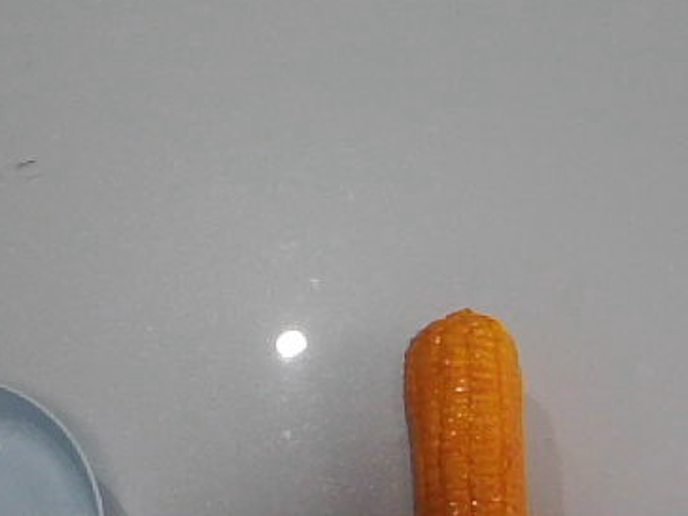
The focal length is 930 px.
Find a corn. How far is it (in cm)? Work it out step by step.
Position in the image: (462, 363)
Edge pixels: (414, 510), (523, 503)
Span in pixels = √((523 - 414)² + (510 - 503)²) = 109 px
Actual span ≈ 3.7 cm
Distance = focal length · actual span / span in pixels = 930 · 3.7 / 109 = 31.6 cm
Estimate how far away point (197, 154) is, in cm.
45.7
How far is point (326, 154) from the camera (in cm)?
44.7
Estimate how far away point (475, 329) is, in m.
0.342
